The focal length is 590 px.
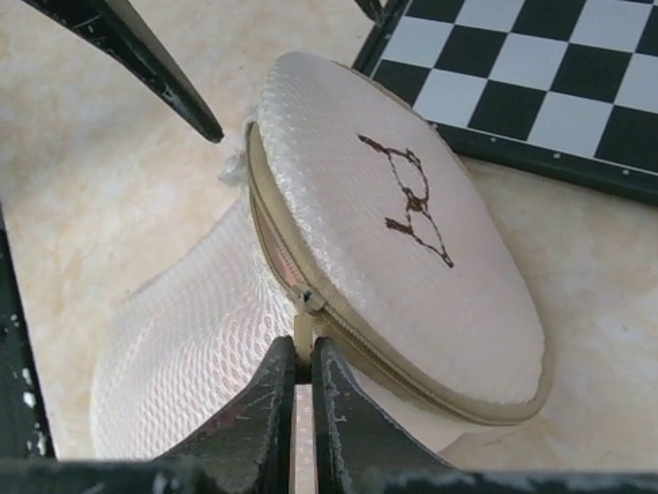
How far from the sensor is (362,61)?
38.2 centimetres

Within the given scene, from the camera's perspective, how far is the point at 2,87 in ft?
1.69

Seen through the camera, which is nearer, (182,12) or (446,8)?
(446,8)

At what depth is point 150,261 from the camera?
0.39m

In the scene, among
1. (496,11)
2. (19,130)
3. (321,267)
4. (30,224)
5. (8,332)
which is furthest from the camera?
(19,130)

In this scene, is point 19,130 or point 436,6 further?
point 19,130

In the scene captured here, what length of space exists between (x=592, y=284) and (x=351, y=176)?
183 mm

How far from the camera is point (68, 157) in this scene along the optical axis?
1.494 ft

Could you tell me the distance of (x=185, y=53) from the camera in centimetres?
46.6

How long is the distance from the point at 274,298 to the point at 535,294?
19.7cm

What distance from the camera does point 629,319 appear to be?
0.29 metres

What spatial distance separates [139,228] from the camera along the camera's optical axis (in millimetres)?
406

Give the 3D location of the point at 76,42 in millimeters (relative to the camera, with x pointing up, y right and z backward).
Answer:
(178, -220, -510)

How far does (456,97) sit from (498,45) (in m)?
0.04

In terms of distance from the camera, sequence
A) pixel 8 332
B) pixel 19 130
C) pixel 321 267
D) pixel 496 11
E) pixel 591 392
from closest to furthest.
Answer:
pixel 321 267 < pixel 591 392 < pixel 496 11 < pixel 8 332 < pixel 19 130

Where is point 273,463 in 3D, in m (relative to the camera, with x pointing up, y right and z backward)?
(-0.027, -0.007, -0.073)

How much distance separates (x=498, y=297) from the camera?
0.699 feet

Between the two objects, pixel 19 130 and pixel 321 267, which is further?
pixel 19 130

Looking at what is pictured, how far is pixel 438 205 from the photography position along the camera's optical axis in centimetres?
22.2

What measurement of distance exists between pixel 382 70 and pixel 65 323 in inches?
10.57

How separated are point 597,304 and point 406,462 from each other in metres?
0.26

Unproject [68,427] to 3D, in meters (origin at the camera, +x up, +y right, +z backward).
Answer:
(-0.113, -0.163, -0.357)

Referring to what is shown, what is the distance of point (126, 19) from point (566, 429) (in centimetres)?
25.9
